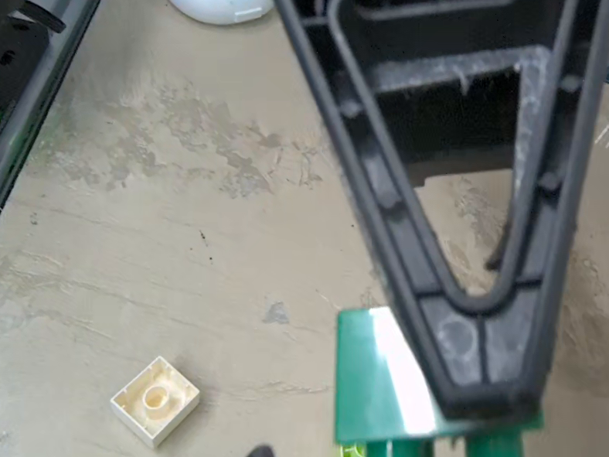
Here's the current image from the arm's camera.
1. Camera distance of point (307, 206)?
approx. 0.451 m
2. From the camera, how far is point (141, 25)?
approx. 0.528 m
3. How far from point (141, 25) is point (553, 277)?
approx. 0.517 m
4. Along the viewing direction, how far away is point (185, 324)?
approx. 0.384 m
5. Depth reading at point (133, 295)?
approx. 0.390 m
